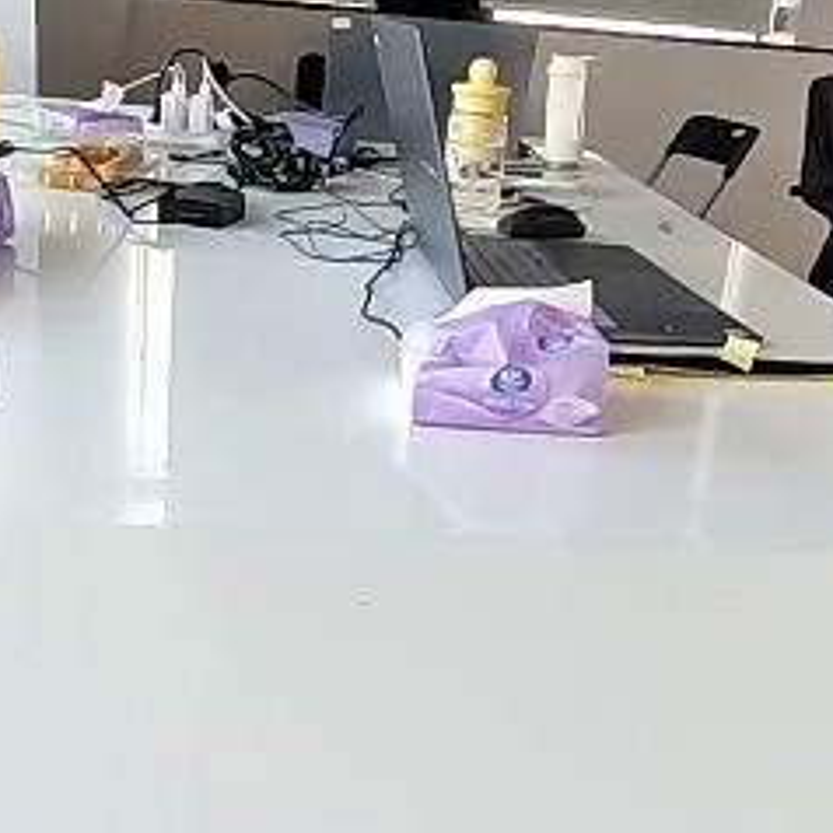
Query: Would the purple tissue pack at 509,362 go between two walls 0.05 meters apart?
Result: No.
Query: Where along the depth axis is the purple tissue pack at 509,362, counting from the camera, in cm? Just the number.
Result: 62.1
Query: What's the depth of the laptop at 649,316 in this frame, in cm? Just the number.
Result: 86.0
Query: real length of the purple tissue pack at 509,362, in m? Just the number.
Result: 0.119
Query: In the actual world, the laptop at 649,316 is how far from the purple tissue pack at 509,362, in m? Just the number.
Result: 0.271
